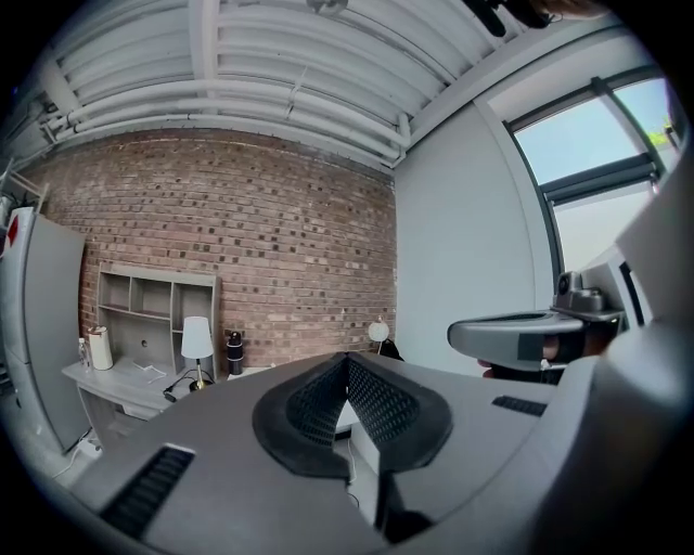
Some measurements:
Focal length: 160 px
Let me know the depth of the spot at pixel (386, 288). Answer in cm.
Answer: Approx. 141.0 centimetres
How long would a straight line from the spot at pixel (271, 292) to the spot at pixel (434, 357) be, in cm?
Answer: Approx. 124.6 centimetres
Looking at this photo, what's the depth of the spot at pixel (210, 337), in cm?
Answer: Approx. 70.8 centimetres
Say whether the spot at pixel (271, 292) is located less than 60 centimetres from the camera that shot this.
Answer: Nope
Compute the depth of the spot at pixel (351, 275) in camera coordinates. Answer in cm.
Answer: Approx. 127.3 centimetres
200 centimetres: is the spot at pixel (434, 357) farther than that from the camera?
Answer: Nope
